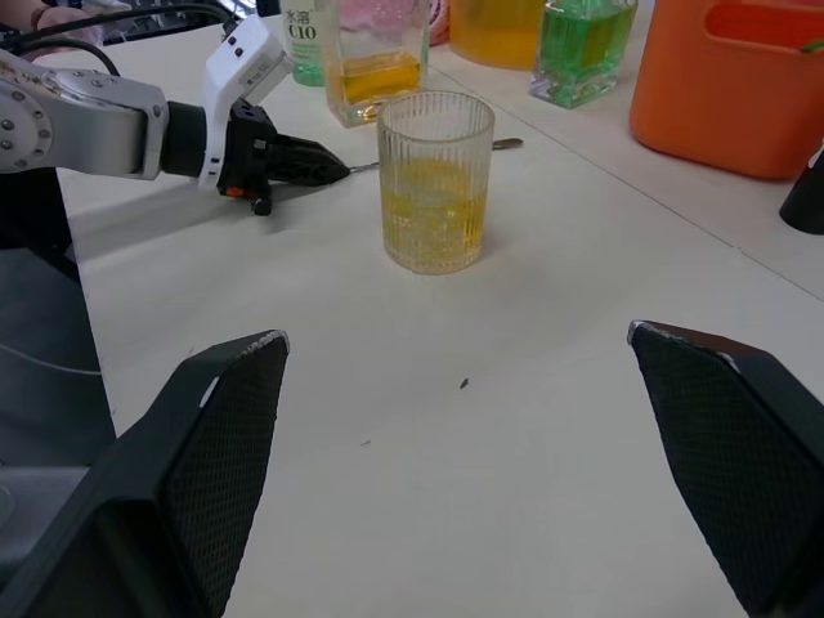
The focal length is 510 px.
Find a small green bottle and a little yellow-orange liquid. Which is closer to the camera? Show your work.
Small green bottle: at (585, 32), depth ≈ 46.5 cm
Little yellow-orange liquid: at (433, 202), depth ≈ 30.2 cm
Compare the depths: 30.2 < 46.5
Closer: little yellow-orange liquid
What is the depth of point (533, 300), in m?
0.32
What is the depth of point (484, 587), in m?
0.20
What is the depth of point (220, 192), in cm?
36.5
